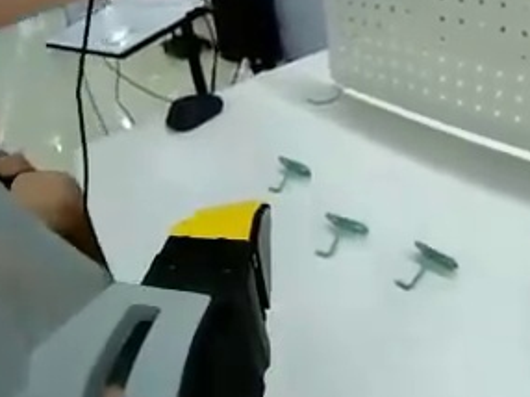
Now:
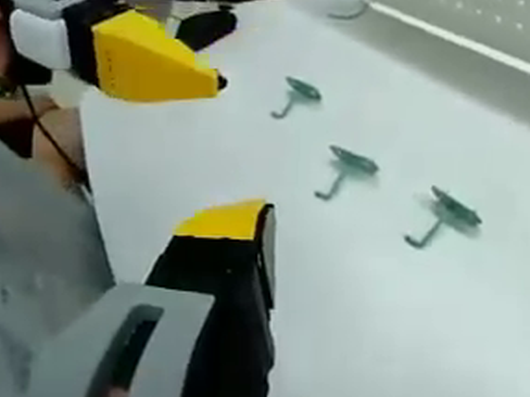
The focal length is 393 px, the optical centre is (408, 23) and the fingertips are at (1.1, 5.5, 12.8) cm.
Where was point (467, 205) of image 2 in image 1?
[446, 253]
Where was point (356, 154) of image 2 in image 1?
[348, 219]
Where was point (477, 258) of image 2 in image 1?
[457, 296]
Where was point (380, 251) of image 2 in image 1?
[373, 298]
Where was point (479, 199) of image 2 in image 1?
[455, 249]
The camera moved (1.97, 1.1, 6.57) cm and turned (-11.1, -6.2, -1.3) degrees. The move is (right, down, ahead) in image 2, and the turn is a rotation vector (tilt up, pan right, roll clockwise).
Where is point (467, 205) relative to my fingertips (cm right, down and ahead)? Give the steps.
Same point in image 1: (446, 253)
Lens distortion: too large to triangulate
Estimated depth ≈ 26.0 cm
Right of the camera ≈ 4.3 cm
Down from the camera ≈ 13.1 cm
From the fingertips = (right, down, depth) − fingertips = (4.3, 13.1, 26.0) − (1.1, 5.5, 12.8) = (3.2, 7.6, 13.2) cm
Would closing now pinch that exact spot? no
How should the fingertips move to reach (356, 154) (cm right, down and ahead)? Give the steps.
Same point in image 1: (348, 219)
Lens distortion: too large to triangulate
Estimated depth ≈ 28.5 cm
Right of the camera ≈ -3.9 cm
Down from the camera ≈ 10.0 cm
From the fingertips = (right, down, depth) − fingertips = (-3.9, 10.0, 28.5) − (1.1, 5.5, 12.8) = (-5.0, 4.5, 15.7) cm
Would closing now pinch that exact spot? no
